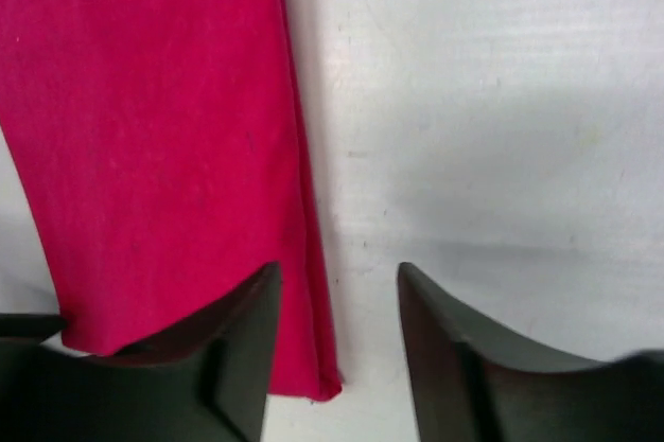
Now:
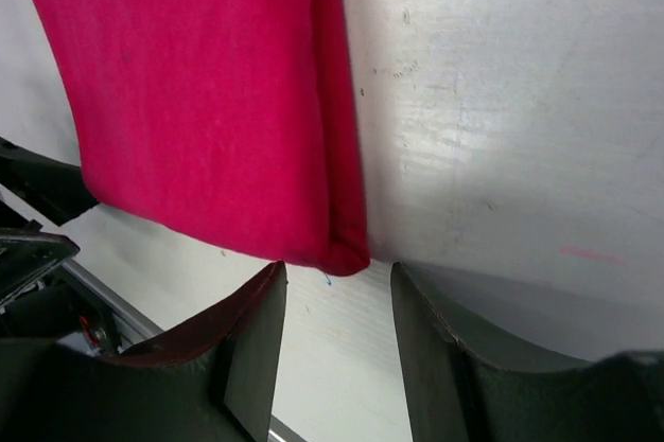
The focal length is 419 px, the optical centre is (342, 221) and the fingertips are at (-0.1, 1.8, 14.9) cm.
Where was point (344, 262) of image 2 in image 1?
[327, 393]
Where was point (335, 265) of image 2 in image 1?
[321, 395]
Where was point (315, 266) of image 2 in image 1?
[307, 398]
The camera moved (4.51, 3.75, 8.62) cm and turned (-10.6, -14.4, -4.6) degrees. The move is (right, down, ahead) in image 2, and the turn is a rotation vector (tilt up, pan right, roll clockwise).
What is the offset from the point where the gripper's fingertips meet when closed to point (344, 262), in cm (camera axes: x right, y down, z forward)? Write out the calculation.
Match in image 1: (327, 393)
Lens distortion: small
With the camera's turn undone = (327, 393) rotated by (10.6, 14.4, 4.6) degrees = (421, 312)
Disparity in x = 421 − 344 = 77 px
Pixels from centre = 421 − 342 = 79 px
Depth = (focal length × move right − pixels from centre × move ahead) ÷ disparity = (419 × 4.51 − 79 × 8.62) ÷ 77 = (1889.69 − 680.98) ÷ 77 = 1208.71 ÷ 77 = 15.7 cm
Right of the camera = (x − centre x) × depth ÷ focal length = (344 − 342) × 15.7 ÷ 419 = 0.1 cm
Down from the camera = (y − centre y) × depth ÷ focal length = (262 − 221) × 15.7 ÷ 419 = 1.5 cm
From the fingertips = (right, down, depth) − fingertips = (0.1, 1.5, 15.7) − (-0.1, 1.8, 14.9) = (0.2, -0.3, 0.8) cm
Between the fingers? maybe
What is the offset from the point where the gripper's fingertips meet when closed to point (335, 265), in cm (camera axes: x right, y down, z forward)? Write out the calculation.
Match in image 1: (321, 395)
Lens distortion: small
With the camera's turn undone = (321, 395) rotated by (10.6, 14.4, 4.6) degrees = (415, 313)
Disparity in x = 415 − 335 = 80 px
Pixels from centre = 415 − 342 = 73 px
Depth = (focal length × move right − pixels from centre × move ahead) ÷ disparity = (419 × 4.51 − 73 × 8.62) ÷ 80 = (1889.69 − 629.26) ÷ 80 = 1260.43 ÷ 80 = 15.8 cm
Right of the camera = (x − centre x) × depth ÷ focal length = (335 − 342) × 15.8 ÷ 419 = -0.3 cm
Down from the camera = (y − centre y) × depth ÷ focal length = (265 − 221) × 15.8 ÷ 419 = 1.7 cm
From the fingertips = (right, down, depth) − fingertips = (-0.3, 1.7, 15.8) − (-0.1, 1.8, 14.9) = (-0.2, -0.1, 0.9) cm
Between the fingers? maybe
